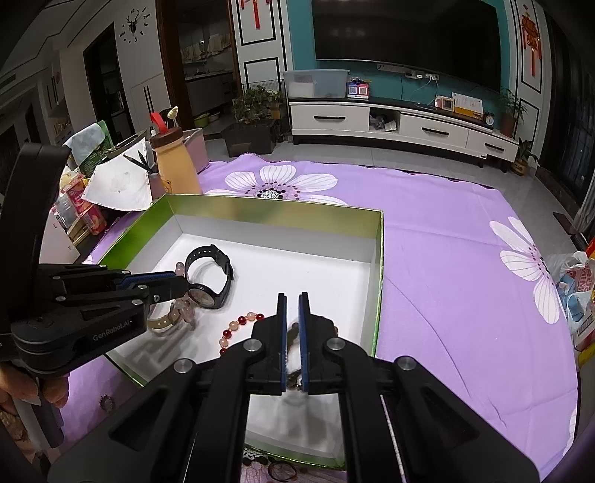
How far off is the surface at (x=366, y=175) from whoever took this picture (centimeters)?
40.8 cm
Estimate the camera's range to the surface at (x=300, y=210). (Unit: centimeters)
22.7 cm
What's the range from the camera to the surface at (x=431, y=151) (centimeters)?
148.7 cm
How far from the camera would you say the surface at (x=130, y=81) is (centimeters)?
171.5 cm
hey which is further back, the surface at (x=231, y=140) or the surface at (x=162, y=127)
The surface at (x=231, y=140)
